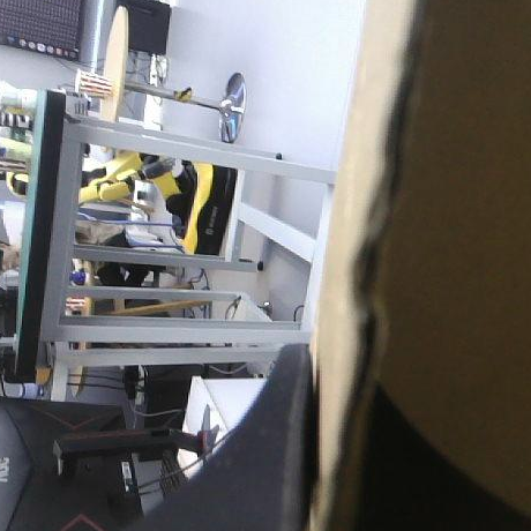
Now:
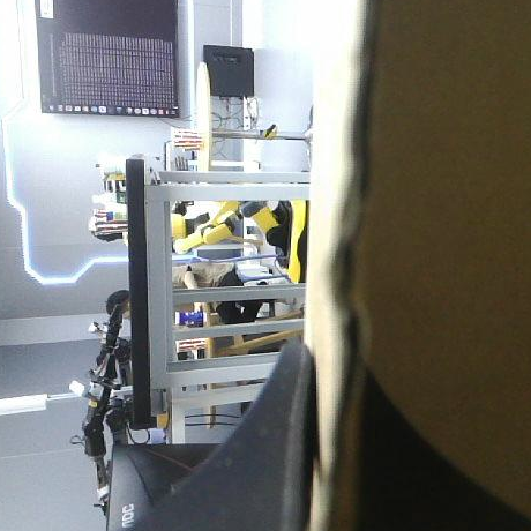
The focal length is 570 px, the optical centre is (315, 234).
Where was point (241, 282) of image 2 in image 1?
[131, 246]
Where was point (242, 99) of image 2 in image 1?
[152, 56]
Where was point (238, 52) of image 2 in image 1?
[155, 6]
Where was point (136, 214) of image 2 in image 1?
[49, 151]
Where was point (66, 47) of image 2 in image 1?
out of view
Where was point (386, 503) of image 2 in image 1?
on the gripper
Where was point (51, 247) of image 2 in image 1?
out of view
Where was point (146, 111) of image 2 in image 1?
[41, 47]
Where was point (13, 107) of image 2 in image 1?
out of view
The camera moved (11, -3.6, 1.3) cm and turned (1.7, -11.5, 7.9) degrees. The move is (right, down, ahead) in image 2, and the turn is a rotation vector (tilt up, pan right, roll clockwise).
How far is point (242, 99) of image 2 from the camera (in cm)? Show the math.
In image 1: (152, 56)
Lens distortion: small
With the camera's turn undone = (152, 56) rotated by (-1.7, 11.5, -7.9) degrees = (251, 96)
Shift in x = 251 - 242 = 9 px, too small to triangulate
Depth by eye ≈ 655.9 cm
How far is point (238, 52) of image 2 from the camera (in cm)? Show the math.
In image 1: (155, 6)
Lens distortion: small
With the camera's turn undone = (155, 6) rotated by (-1.7, 11.5, -7.9) degrees = (247, 49)
Shift in x = 247 - 238 = 9 px, too small to triangulate
Depth by eye ≈ 647.5 cm
